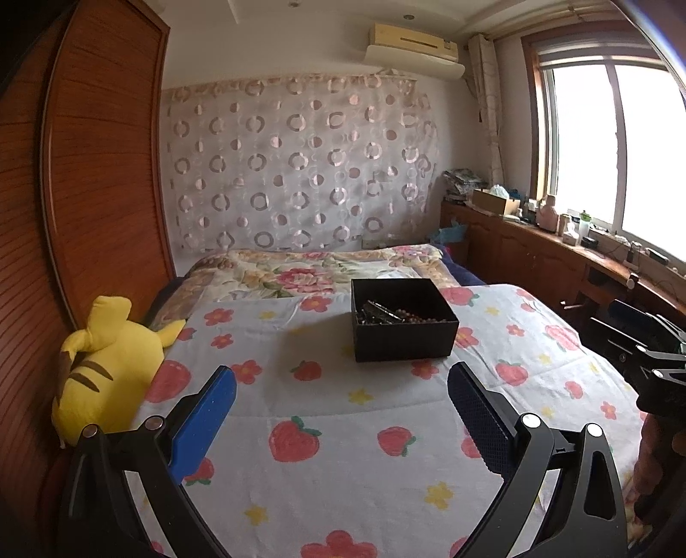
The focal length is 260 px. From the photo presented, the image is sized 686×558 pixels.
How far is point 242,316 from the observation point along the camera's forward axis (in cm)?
41.7

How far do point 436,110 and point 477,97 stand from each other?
42.7cm

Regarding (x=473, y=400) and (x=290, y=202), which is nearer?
(x=473, y=400)

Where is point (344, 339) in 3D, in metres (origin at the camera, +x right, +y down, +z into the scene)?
(0.002, 0.066, 0.364)

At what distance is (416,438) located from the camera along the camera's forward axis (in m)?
0.218

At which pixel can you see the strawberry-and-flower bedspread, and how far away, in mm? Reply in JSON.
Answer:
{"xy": [343, 412], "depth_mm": 251}

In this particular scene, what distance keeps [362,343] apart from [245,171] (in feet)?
6.497

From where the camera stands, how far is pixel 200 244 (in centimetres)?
198.8

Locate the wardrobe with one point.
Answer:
(99, 172)

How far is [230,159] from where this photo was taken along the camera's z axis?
1750 mm

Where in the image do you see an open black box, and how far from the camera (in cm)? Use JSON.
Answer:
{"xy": [403, 331], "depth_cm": 29.9}

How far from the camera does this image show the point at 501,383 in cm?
27.0

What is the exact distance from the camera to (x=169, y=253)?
112.5 centimetres

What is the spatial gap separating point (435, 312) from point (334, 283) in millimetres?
814

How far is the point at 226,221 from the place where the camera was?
1961 millimetres

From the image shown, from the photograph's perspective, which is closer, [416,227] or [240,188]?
[240,188]

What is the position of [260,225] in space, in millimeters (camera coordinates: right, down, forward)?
(-675, -546, 2033)

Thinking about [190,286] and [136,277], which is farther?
[190,286]

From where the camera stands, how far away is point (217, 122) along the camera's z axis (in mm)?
1586

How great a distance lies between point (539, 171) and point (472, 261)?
0.944 meters

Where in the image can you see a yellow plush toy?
(107, 361)
